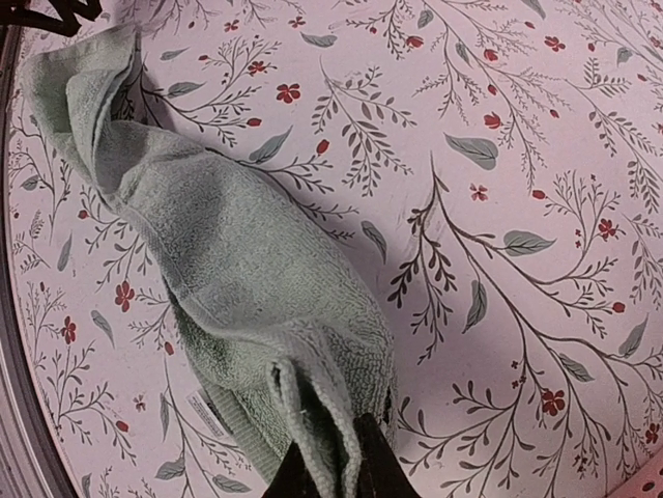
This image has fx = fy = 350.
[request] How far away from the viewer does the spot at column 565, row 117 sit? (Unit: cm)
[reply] 18.5cm
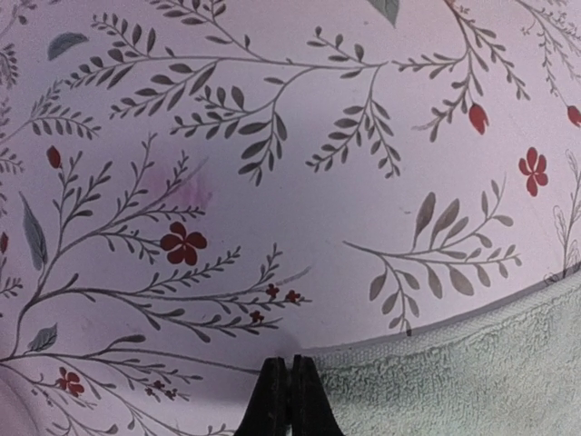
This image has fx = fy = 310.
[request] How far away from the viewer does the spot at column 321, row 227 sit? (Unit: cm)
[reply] 9.3cm
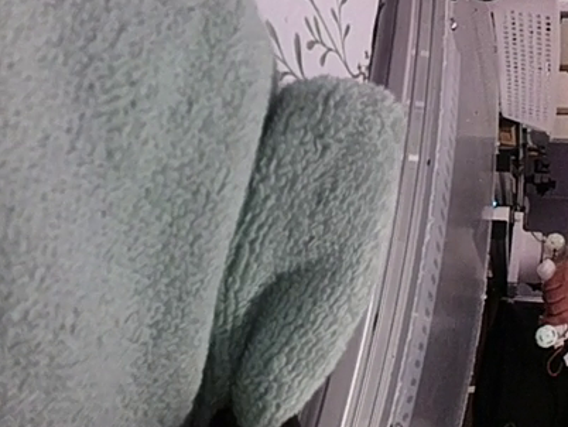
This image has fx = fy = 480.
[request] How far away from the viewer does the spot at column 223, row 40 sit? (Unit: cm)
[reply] 7.0cm
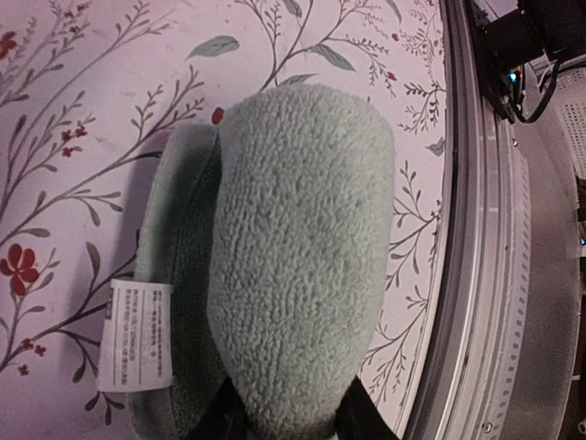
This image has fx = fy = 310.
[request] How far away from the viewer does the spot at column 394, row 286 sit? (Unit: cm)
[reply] 14.9cm
